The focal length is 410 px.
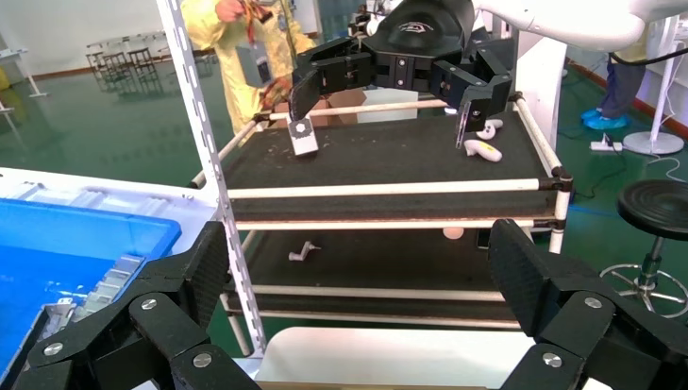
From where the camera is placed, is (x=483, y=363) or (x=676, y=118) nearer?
(x=483, y=363)

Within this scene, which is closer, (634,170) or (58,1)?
(634,170)

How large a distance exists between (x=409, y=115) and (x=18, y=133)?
422.1 centimetres

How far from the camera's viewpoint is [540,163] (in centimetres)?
118.3

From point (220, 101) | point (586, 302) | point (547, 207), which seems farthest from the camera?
point (220, 101)

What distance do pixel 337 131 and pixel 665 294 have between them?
157.3 centimetres

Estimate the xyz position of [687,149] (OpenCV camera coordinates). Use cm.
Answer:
(255.2, -33.5, 311.4)

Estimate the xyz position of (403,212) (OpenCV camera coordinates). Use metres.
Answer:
(0.159, 0.049, 1.113)

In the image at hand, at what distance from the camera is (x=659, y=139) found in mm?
3082

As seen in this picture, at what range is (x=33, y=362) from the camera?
84mm

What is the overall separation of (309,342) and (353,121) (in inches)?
49.49

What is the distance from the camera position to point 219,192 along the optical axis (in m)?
0.655

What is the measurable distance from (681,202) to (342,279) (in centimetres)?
115.2

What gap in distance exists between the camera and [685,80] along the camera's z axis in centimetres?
308.9

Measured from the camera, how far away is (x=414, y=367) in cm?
68.7

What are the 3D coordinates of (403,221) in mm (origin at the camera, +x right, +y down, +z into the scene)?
(158, 72, 1106)

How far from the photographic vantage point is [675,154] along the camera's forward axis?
3.032 meters

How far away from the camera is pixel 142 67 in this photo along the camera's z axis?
590.2 cm

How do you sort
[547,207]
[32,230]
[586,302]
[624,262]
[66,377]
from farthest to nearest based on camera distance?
[624,262], [547,207], [32,230], [586,302], [66,377]

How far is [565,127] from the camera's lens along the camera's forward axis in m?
3.422

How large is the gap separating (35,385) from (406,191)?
1024mm

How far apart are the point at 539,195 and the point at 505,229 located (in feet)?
3.263

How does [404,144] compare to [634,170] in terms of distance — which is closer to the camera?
[404,144]
